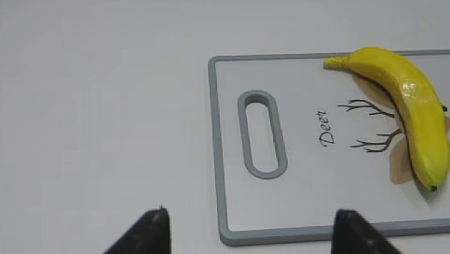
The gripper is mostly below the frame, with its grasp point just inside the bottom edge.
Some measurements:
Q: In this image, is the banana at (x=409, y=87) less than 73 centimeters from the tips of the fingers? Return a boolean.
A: True
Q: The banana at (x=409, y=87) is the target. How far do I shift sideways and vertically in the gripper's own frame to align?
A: 16.0 centimeters to the right / 5.3 centimeters down.
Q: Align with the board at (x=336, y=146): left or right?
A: Right.
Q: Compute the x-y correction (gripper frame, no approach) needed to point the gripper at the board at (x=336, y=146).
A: 8.7 centimeters to the right / 10.3 centimeters down.
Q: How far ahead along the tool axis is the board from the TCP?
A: 30.5 centimeters.
